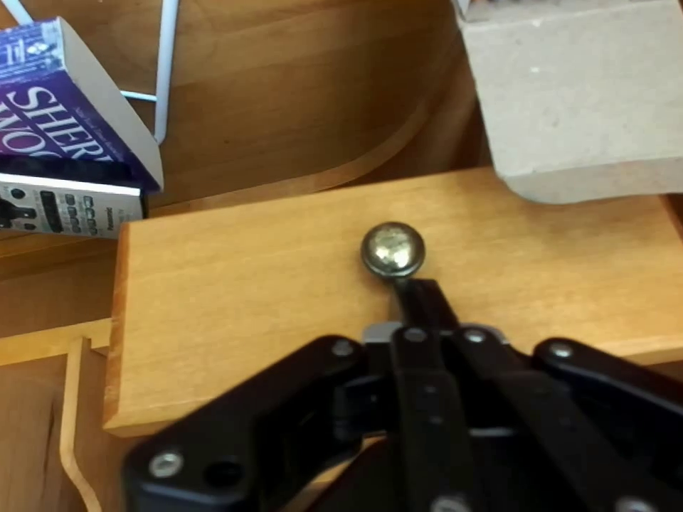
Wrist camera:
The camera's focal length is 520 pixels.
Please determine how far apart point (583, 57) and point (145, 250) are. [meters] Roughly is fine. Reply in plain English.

0.17 meters or so.

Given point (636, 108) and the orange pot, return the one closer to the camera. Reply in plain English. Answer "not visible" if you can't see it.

not visible

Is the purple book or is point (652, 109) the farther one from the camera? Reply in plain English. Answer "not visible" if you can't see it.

My answer is the purple book.

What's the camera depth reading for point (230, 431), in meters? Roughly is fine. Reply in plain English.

About 0.09 meters from the camera.

